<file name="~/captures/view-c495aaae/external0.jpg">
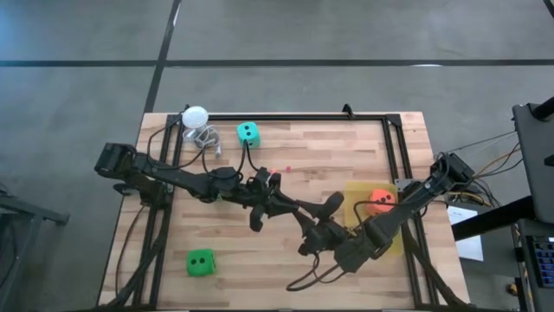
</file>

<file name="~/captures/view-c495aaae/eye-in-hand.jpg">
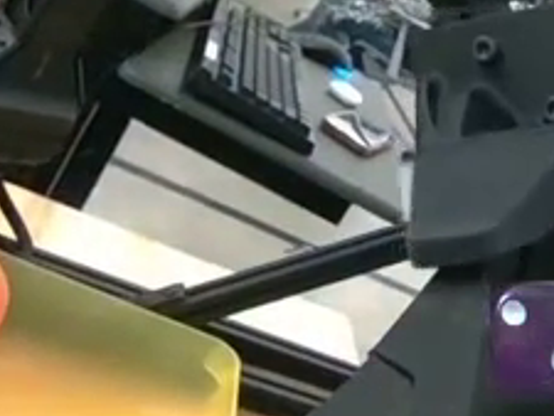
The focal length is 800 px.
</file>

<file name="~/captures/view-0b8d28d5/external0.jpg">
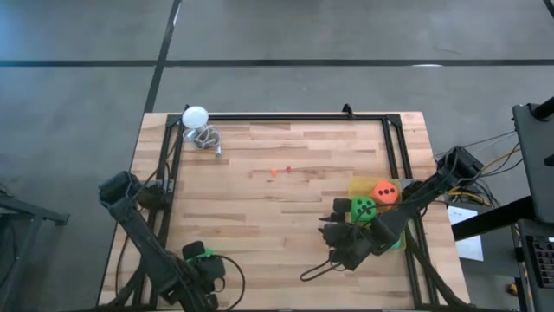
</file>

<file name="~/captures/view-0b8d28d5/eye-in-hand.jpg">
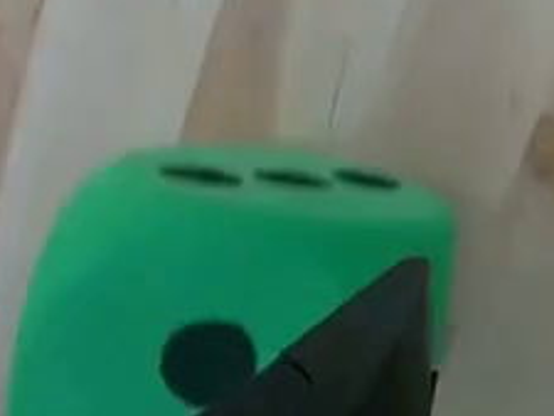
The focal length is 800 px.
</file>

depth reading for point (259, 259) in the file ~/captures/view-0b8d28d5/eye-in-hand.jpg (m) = 0.152
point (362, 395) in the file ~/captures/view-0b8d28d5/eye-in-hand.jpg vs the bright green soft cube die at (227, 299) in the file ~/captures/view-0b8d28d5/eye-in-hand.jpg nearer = point (362, 395) in the file ~/captures/view-0b8d28d5/eye-in-hand.jpg
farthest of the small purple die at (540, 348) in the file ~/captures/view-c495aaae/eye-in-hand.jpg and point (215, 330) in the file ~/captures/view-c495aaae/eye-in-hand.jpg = point (215, 330) in the file ~/captures/view-c495aaae/eye-in-hand.jpg
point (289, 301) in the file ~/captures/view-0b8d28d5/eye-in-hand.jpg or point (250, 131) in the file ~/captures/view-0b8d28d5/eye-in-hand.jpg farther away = point (250, 131) in the file ~/captures/view-0b8d28d5/eye-in-hand.jpg
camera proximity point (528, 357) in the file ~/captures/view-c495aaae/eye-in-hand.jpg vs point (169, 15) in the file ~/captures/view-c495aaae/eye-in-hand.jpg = point (528, 357) in the file ~/captures/view-c495aaae/eye-in-hand.jpg
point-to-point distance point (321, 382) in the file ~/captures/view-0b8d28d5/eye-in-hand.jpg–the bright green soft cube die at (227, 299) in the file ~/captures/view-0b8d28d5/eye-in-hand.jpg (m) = 0.084
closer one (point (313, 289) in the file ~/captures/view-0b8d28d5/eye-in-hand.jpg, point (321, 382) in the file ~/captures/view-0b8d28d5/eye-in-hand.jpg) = point (321, 382) in the file ~/captures/view-0b8d28d5/eye-in-hand.jpg
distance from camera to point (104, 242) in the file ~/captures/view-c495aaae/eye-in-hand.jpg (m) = 0.701
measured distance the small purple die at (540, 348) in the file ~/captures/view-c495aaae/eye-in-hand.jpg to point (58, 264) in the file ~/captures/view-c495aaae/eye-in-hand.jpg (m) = 0.561
